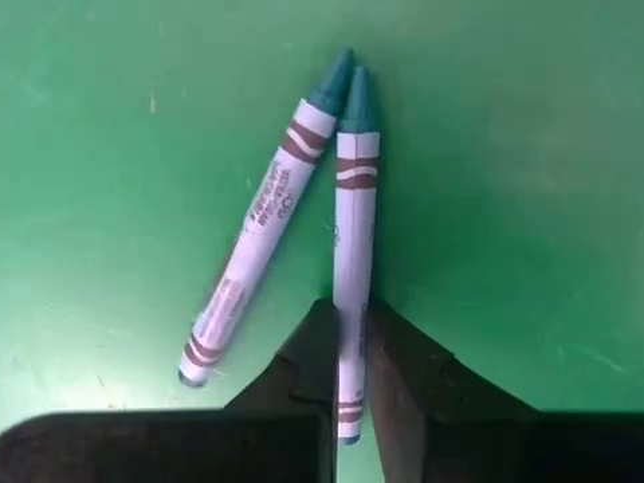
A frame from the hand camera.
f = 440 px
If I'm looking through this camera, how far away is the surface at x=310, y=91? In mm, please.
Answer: 88 mm
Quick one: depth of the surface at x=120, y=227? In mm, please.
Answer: 105 mm
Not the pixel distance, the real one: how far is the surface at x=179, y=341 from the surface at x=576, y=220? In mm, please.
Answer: 98 mm
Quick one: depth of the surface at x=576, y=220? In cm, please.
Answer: 9.0 cm
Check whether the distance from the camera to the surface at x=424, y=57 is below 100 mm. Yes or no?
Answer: Yes
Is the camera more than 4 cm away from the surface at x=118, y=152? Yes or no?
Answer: Yes
